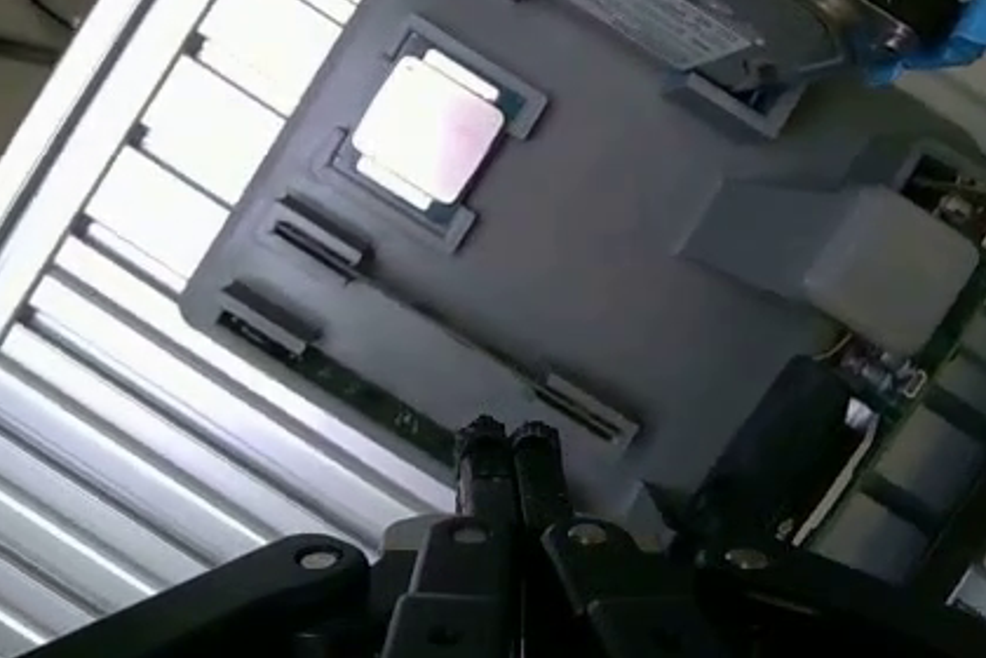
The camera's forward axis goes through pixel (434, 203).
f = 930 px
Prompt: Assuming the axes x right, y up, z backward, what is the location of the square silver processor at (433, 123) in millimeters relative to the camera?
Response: [-1, 27, -316]

